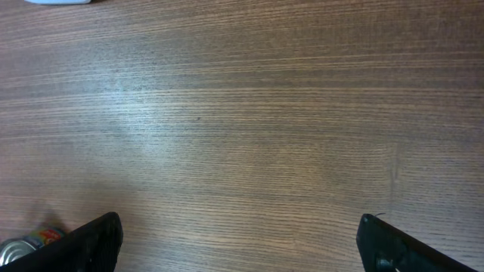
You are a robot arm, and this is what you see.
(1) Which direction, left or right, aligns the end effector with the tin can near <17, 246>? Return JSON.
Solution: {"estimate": "left"}
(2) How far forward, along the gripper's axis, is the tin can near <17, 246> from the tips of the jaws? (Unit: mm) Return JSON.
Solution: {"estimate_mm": 105}
